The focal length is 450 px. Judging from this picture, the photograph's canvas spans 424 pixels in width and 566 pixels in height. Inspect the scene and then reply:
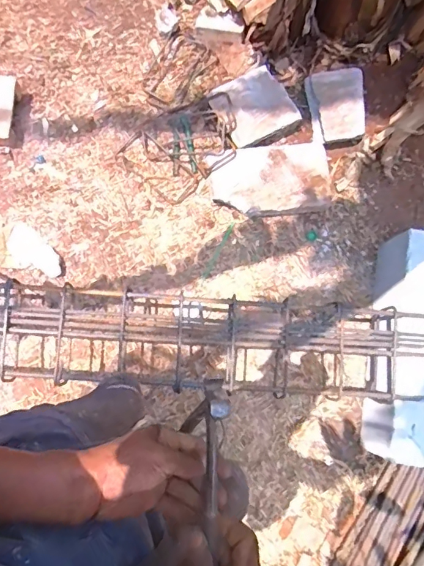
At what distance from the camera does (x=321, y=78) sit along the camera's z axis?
1.250m

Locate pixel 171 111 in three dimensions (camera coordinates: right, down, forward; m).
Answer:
(-0.120, -0.508, 1.327)

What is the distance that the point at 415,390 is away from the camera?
108.5 cm

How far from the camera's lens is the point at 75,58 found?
4.407 feet

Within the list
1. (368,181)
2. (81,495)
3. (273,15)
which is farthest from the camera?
(368,181)

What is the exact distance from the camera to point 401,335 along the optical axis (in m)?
1.118

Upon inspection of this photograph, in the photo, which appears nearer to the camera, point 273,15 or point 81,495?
point 81,495

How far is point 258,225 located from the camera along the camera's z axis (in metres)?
1.310

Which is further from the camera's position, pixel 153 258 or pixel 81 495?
pixel 153 258

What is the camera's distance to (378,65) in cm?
125.0

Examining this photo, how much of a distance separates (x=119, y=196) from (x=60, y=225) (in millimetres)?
187

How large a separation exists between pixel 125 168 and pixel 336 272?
684mm

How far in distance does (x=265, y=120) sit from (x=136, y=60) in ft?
1.465

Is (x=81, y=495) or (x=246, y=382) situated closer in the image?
(x=81, y=495)

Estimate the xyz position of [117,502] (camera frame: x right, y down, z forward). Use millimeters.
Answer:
(-79, 184, 380)

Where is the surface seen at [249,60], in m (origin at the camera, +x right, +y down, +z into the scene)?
(0.109, -0.652, 1.319)

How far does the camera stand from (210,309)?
1271mm

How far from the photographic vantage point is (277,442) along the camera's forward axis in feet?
4.076

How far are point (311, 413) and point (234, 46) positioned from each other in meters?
1.087

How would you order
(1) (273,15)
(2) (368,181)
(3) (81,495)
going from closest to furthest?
(3) (81,495) → (1) (273,15) → (2) (368,181)

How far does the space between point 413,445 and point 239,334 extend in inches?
19.39

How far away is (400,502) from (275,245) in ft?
2.462

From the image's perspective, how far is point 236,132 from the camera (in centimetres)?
128.3
